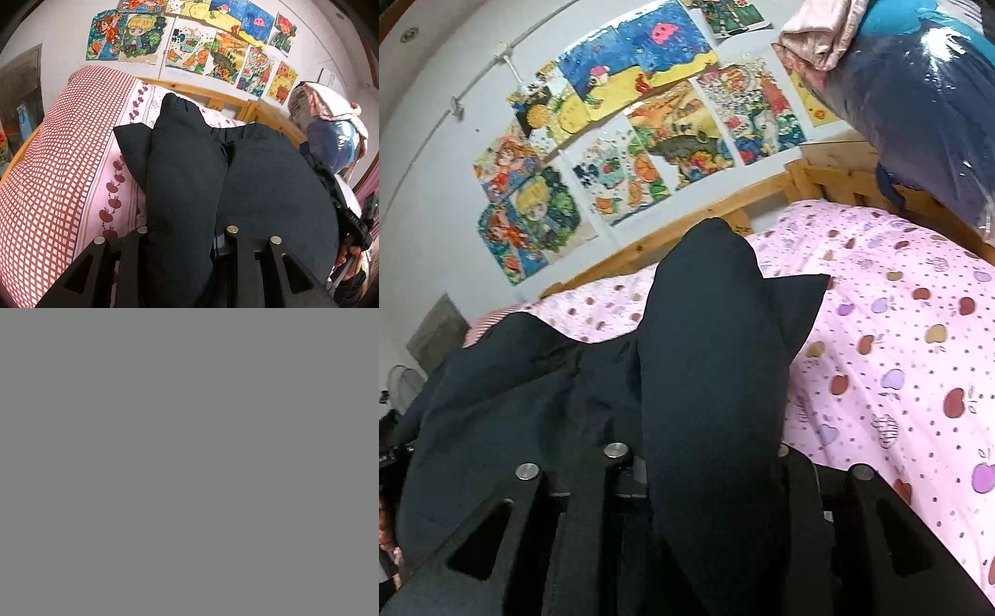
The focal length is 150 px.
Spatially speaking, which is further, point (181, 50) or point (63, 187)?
point (181, 50)

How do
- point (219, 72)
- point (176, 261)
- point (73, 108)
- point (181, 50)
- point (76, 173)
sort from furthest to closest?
point (219, 72) → point (181, 50) → point (73, 108) → point (76, 173) → point (176, 261)

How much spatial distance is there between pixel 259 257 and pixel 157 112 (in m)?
0.404

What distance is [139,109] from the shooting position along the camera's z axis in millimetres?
356

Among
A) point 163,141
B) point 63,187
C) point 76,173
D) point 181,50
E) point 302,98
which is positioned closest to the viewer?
point 163,141

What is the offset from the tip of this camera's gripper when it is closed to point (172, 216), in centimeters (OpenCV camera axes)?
(-0.8, -0.4, -4.6)

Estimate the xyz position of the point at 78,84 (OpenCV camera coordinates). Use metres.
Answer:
(-0.287, -0.210, 0.260)

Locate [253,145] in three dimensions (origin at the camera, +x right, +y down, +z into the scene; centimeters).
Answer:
(9.3, -2.7, 19.1)

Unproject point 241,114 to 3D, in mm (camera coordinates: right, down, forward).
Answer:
(427, -396, 1049)

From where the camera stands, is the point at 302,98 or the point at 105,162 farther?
the point at 302,98

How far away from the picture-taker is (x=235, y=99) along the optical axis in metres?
0.956

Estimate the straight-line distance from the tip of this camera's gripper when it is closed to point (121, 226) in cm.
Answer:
9.7

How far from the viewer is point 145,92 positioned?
1.247 ft

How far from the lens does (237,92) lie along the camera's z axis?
0.974m

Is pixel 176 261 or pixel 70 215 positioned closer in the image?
pixel 176 261

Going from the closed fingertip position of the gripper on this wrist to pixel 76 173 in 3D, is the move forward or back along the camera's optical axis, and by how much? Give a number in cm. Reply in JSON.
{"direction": "forward", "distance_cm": 3.7}

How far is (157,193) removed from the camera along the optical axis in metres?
0.096

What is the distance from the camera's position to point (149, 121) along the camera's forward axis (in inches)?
14.45

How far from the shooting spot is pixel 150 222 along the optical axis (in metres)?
0.085

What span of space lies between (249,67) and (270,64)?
21.8 centimetres

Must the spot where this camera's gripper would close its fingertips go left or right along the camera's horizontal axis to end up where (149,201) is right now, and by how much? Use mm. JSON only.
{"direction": "left", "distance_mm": 25}

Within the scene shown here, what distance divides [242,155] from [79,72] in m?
0.484

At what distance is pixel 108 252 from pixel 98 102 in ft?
1.078

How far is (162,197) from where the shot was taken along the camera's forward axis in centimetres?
9.3

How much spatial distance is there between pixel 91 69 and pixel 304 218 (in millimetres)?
564

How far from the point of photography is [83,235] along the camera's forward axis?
4.74 inches

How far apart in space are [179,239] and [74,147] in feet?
0.755
